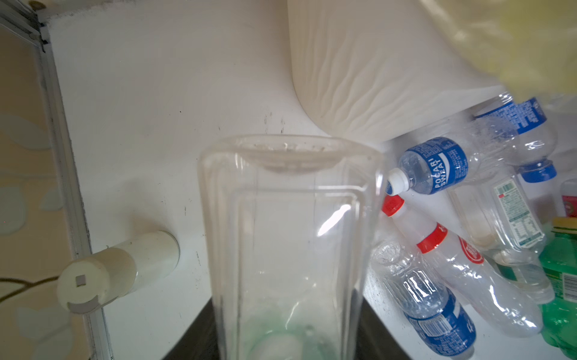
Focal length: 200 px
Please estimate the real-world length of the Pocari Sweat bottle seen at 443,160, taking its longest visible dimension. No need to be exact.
17 cm
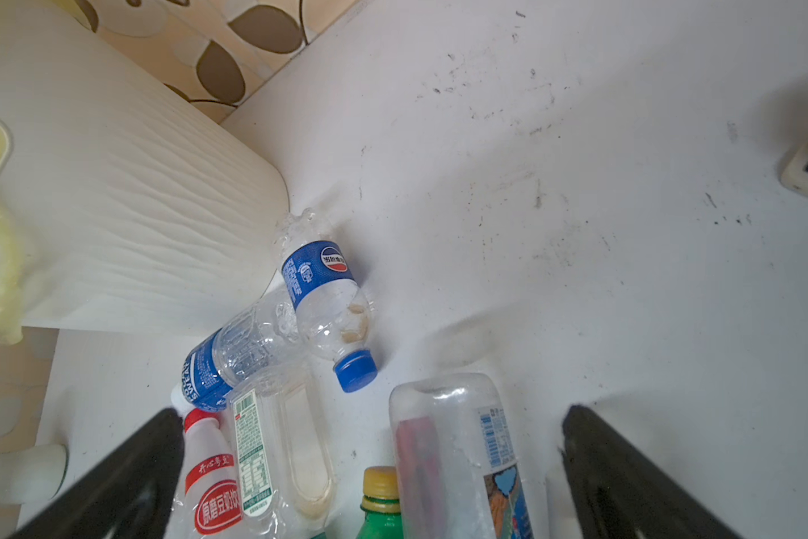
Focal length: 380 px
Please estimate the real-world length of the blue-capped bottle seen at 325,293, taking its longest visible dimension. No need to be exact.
15 cm
